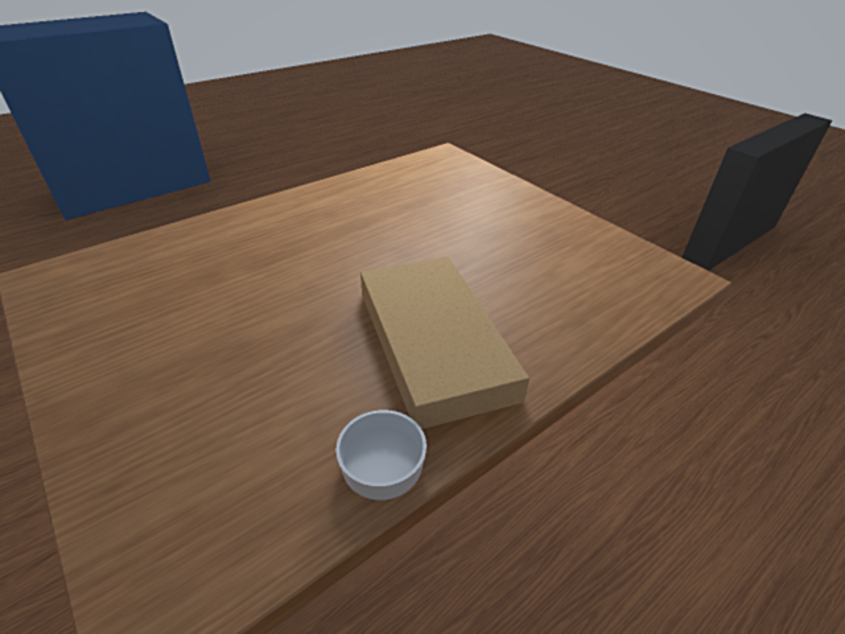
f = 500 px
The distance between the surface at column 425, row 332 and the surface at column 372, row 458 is 15.1cm.
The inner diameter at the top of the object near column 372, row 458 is 7.5cm.
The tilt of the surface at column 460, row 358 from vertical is 90 deg.
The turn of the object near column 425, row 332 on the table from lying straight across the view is 72 deg.
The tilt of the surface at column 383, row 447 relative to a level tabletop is 0 deg.
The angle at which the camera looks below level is 40 deg.
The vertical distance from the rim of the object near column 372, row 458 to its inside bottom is 2.1cm.
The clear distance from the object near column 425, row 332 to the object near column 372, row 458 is 0.7cm.
